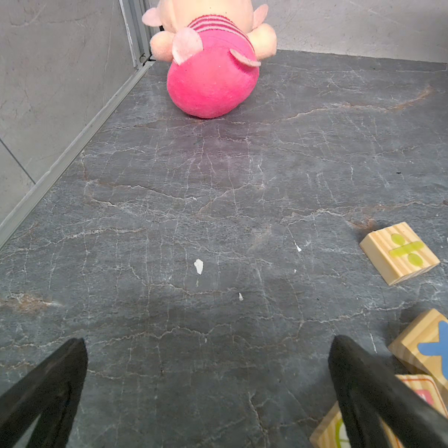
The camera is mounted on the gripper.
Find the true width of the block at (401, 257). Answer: 0.033m
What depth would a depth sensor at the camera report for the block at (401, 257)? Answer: 0.156m
